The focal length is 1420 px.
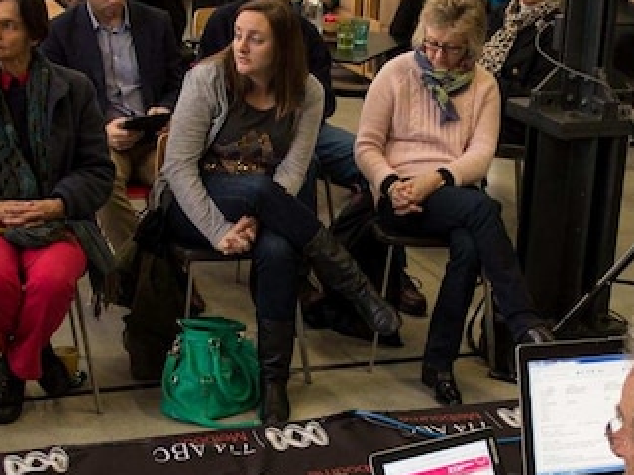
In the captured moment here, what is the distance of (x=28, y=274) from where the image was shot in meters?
4.12

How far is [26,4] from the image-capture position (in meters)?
4.22

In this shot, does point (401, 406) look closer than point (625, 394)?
No

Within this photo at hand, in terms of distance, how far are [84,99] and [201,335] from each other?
0.80 m

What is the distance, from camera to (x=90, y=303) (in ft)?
17.3

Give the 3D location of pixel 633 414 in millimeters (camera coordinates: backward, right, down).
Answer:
(-1808, 401, 226)

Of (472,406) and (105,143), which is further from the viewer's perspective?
(105,143)

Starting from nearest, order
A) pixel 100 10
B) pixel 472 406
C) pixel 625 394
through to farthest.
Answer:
pixel 625 394 < pixel 472 406 < pixel 100 10

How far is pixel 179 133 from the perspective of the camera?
14.3ft

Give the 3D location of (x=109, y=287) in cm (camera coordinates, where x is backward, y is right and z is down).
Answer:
(-452, -66, 16)

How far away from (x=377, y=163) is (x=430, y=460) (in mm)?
2324

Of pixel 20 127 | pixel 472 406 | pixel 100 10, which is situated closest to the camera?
pixel 472 406

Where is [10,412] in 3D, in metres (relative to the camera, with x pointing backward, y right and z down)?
(-4.19, -0.91, 0.52)

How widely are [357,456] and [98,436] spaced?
165 cm

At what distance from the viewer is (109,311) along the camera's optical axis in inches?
205

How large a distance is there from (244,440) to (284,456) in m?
0.10

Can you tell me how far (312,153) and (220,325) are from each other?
660mm

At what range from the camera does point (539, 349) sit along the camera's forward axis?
8.37 ft

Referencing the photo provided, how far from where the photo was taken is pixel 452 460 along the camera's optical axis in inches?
93.7

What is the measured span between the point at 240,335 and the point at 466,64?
1170 mm

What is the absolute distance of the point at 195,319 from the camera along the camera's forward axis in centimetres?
426

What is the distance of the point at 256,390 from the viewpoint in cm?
434
